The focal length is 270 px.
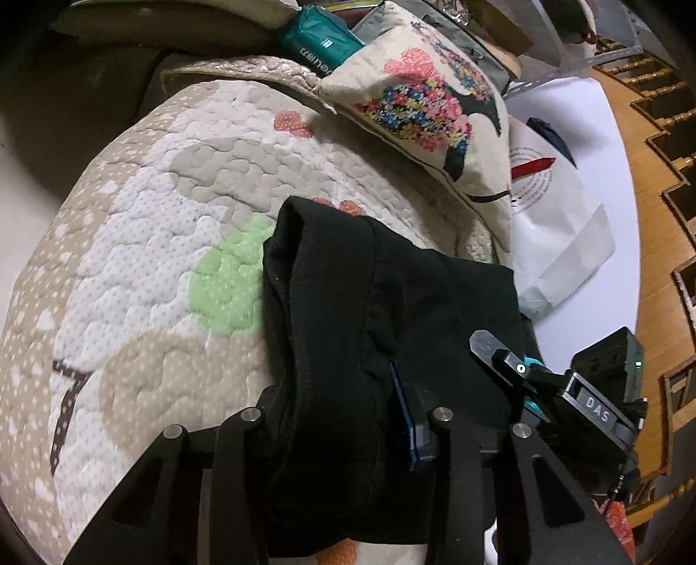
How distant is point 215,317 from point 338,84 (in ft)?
0.80

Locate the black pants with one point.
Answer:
(373, 330)

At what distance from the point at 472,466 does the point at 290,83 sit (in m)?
0.37

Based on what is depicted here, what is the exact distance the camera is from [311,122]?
0.825ft

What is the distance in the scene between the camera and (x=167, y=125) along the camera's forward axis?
0.482 ft

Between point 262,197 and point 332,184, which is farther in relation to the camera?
point 332,184

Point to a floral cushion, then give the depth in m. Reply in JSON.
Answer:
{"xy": [426, 104], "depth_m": 0.238}

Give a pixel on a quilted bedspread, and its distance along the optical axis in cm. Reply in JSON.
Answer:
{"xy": [165, 226], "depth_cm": 12.9}

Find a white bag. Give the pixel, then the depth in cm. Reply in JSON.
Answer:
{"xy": [556, 217], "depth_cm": 43.0}

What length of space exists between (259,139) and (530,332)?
2.200ft

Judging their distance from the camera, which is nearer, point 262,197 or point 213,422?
point 213,422

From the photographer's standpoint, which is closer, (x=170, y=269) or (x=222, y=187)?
(x=170, y=269)

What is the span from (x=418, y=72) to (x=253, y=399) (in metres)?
0.35

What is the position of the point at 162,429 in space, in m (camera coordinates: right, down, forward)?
(-0.089, 0.065, 0.093)

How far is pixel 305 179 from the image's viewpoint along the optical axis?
22.8 centimetres

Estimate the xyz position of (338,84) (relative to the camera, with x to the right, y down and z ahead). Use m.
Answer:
(-0.009, -0.208, 0.208)

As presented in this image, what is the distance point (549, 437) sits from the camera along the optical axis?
0.474 feet

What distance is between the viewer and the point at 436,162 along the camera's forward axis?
29.0 cm

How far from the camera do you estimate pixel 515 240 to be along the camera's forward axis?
50.2 centimetres

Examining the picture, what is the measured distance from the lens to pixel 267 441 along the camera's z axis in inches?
2.68

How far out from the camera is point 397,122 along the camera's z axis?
0.819 ft
